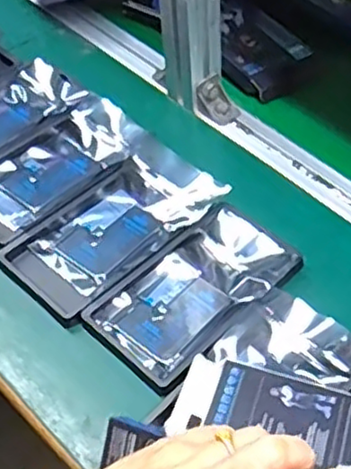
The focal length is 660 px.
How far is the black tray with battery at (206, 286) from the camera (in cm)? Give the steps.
Opposite edges: (118, 356), (261, 227)
Real span ≈ 15.3 cm
Span in pixels = √((261 - 118)² + (356 - 227)²) = 193 px
Depth = focal length × real span / span in pixels = 660 × 15.3 / 193 = 52.3 cm
